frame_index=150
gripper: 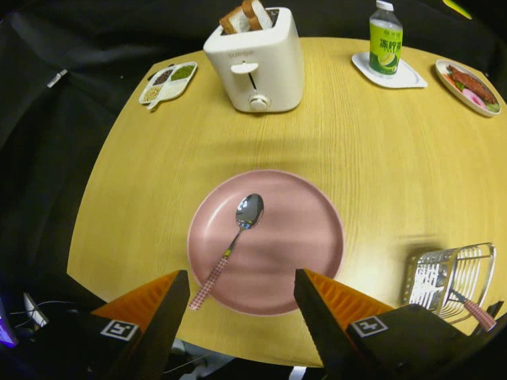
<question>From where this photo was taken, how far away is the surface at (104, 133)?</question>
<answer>That's 783mm.</answer>
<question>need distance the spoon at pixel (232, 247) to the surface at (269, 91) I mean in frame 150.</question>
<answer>Just about 264mm.</answer>
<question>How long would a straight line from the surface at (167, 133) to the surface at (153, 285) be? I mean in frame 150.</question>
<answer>It comes to 378mm.</answer>
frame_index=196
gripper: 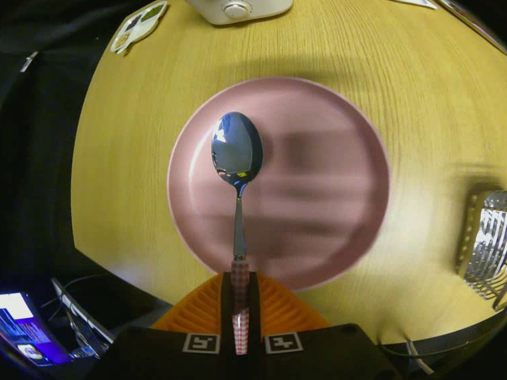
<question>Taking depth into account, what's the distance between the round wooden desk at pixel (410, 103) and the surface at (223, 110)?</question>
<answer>Somewhere around 189mm.</answer>
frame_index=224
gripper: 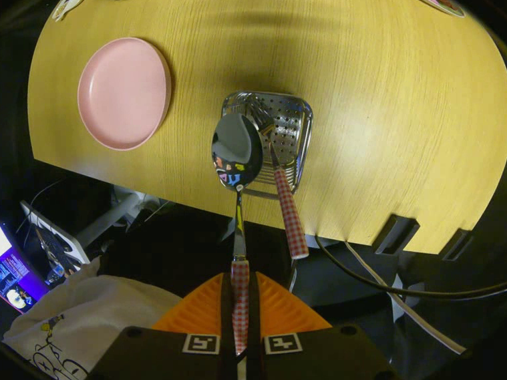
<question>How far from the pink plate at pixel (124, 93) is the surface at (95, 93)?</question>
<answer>They're about 73mm apart.</answer>
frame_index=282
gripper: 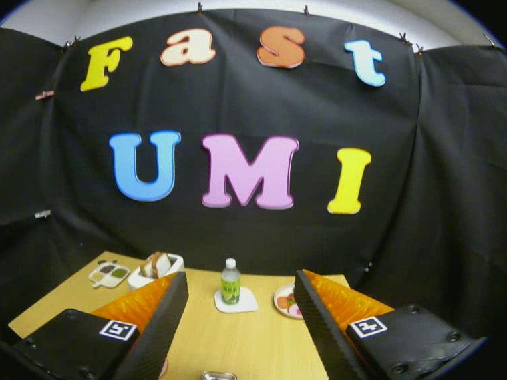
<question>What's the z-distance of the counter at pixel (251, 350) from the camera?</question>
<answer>430mm, roughly.</answer>
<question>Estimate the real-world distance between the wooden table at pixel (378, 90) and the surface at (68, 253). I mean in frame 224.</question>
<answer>It comes to 1157mm.</answer>
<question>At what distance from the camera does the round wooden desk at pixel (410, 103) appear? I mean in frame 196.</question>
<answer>It's roughly 152mm from the lens.</answer>
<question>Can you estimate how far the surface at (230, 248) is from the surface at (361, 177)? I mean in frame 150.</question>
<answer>Straight line: 209mm.</answer>
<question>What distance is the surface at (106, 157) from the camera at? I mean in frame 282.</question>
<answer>About 771mm from the camera.</answer>
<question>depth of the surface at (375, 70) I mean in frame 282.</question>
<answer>668mm, roughly.</answer>
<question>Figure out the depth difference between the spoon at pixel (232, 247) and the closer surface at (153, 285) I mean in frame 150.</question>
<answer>Roughly 167mm.</answer>
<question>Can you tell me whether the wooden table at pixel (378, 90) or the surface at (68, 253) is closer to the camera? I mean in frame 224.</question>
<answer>Going with the wooden table at pixel (378, 90).</answer>
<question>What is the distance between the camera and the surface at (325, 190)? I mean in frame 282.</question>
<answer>About 802mm.</answer>
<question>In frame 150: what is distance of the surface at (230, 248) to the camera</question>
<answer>Roughly 279mm.</answer>
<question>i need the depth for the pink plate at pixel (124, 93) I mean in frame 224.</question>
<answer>Maybe 274mm.</answer>
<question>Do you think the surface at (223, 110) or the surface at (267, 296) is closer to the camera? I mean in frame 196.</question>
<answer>The surface at (267, 296) is closer.</answer>
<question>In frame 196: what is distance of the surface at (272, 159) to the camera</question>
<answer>It's about 200mm away.</answer>
